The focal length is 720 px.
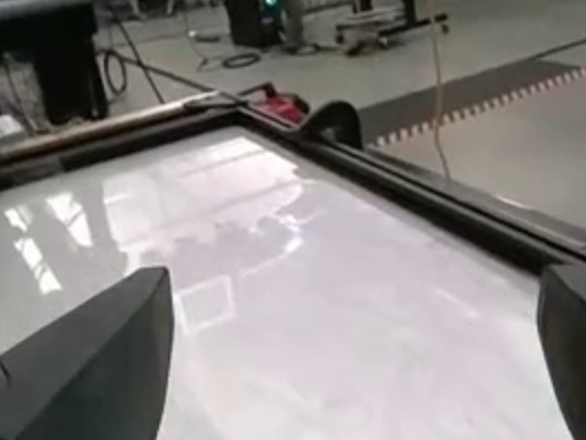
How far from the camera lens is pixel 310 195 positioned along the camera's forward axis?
0.613m

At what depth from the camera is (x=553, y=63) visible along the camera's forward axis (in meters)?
4.284

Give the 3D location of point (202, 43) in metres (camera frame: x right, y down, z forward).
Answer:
(-0.614, -1.201, 4.783)

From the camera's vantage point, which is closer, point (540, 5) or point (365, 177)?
point (365, 177)

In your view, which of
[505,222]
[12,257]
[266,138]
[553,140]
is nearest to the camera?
[505,222]

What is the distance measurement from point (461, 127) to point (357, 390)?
3.254m

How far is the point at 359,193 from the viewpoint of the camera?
1.979ft

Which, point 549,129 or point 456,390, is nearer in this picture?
point 456,390

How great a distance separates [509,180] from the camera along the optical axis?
287.6 cm

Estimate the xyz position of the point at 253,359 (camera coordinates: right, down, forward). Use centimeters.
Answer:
(-2.2, 7.8, 40.7)

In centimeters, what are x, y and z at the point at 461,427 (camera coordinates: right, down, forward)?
(7.8, 9.6, 33.6)

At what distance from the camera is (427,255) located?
19.21 inches

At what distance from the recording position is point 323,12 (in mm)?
5144

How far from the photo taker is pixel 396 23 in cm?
495.7

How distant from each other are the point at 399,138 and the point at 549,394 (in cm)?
307.7

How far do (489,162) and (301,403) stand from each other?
2.840 metres

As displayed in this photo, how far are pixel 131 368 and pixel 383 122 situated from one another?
358.3cm

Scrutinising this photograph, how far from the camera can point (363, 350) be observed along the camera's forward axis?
0.399 metres

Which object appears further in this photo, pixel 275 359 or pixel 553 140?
pixel 553 140

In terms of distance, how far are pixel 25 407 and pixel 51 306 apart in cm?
45.3

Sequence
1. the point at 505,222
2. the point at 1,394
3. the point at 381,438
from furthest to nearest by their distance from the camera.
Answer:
the point at 505,222 → the point at 381,438 → the point at 1,394

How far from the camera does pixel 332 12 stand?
5134mm

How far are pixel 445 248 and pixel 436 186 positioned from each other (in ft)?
0.240
